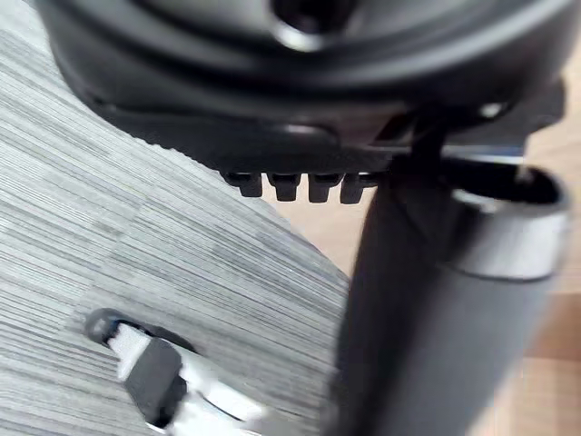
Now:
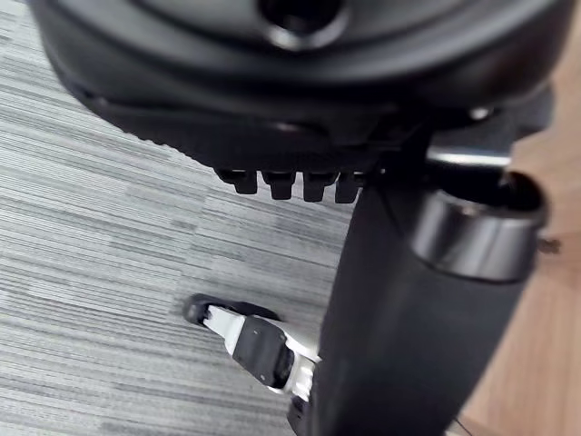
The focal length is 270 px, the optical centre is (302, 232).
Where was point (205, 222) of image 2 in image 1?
[135, 231]
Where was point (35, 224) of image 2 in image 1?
out of view
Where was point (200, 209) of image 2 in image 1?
[132, 216]
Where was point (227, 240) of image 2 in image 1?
[156, 255]
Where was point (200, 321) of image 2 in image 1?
[105, 339]
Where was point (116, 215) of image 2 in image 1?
[24, 200]
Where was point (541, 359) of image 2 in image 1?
hidden
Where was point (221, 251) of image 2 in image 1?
[147, 266]
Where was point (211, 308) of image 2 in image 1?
[121, 326]
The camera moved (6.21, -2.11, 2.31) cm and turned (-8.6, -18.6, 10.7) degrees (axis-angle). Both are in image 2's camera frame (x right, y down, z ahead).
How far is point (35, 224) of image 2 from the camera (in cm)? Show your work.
Match in image 1: out of view, so can't triangulate
Depth ≈ 50.2 cm
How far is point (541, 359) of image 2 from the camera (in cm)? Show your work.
Match in image 1: hidden, so can't triangulate
Depth ≈ 56.2 cm
